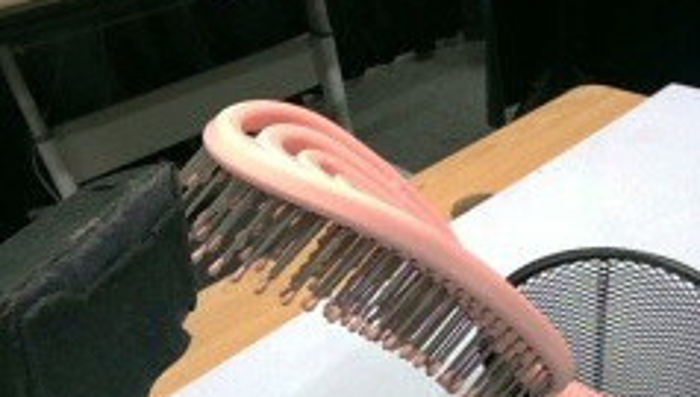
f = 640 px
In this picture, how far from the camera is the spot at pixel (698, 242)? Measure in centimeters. Maybe 37.8 cm.
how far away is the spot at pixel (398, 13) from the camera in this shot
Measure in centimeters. Approximately 240.6 cm.
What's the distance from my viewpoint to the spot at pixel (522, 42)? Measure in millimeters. Its depth is about 1468 mm.
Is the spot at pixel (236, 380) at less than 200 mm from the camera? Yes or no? no
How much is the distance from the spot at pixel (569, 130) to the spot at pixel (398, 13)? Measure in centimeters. Best guess: 193.4 cm.
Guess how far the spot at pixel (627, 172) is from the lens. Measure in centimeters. Looks like 46.0 cm.
